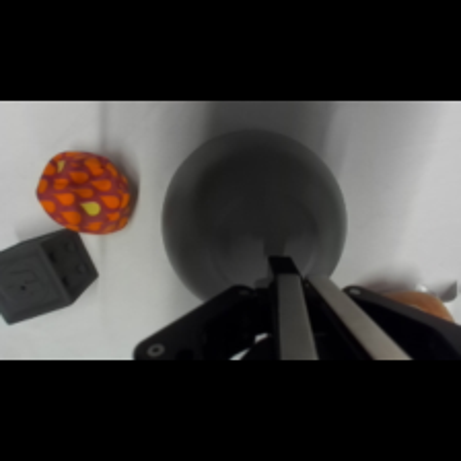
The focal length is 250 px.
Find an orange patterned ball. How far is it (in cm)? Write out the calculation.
Location: (83, 192)
Edges: (84, 153), (84, 231)
Span in pixels = 231 - 153 = 78 px
Actual span: about 5.9 cm
Distance = focal length * actual span / span in pixels = 250 * 5.9 / 78 = 18.9 cm
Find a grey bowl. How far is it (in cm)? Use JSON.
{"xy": [241, 198], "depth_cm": 18.2}
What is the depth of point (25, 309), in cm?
20.1
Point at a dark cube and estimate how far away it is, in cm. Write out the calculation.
Location: (40, 276)
Edges: (32, 241), (55, 310)
Span in pixels = sqrt((55 - 32)^2 + (310 - 241)^2) = 73 px
Actual span: about 5.7 cm
Distance = focal length * actual span / span in pixels = 250 * 5.7 / 73 = 19.5 cm
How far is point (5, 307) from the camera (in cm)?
19.9
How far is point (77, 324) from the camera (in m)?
0.26
